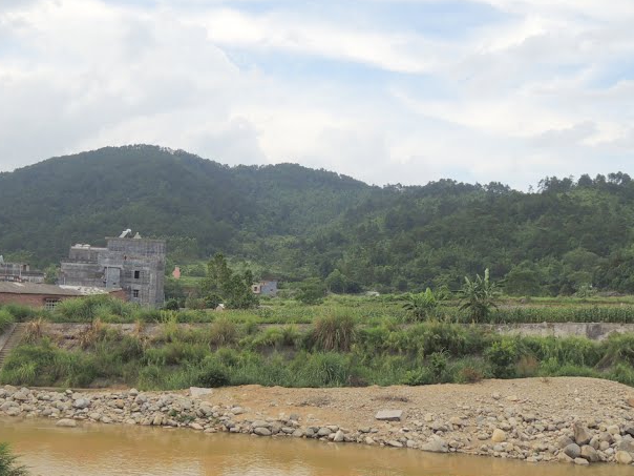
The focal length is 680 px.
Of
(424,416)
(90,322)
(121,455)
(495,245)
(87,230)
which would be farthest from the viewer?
(87,230)

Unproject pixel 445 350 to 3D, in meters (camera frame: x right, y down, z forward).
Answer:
(4.67, 4.13, 25.24)

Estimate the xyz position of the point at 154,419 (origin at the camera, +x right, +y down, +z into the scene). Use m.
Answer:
(-5.10, 5.71, 21.02)

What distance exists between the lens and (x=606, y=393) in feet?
67.8

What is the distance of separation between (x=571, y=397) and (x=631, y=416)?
164 centimetres

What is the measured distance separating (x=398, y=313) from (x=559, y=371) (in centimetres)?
822

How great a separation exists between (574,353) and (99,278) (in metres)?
32.6

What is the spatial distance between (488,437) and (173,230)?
208ft

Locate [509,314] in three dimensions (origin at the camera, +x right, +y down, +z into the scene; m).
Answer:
(7.94, 3.20, 28.80)

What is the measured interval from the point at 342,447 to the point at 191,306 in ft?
81.6

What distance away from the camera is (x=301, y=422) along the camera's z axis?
66.4ft

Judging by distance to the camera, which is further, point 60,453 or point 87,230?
point 87,230

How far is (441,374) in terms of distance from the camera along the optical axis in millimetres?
23698

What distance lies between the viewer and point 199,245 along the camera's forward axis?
7728cm

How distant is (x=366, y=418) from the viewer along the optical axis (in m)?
20.1

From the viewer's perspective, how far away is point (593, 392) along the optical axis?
20684 millimetres

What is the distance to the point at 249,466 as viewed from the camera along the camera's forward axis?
16.1 m

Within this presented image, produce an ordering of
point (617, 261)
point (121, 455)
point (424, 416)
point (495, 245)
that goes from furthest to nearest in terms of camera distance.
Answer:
point (495, 245)
point (617, 261)
point (424, 416)
point (121, 455)

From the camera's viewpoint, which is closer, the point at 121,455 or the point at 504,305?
the point at 121,455

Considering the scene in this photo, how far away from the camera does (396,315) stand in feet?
97.0

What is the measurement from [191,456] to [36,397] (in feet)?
30.1

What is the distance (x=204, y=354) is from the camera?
26.1 m

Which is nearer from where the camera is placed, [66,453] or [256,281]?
[66,453]
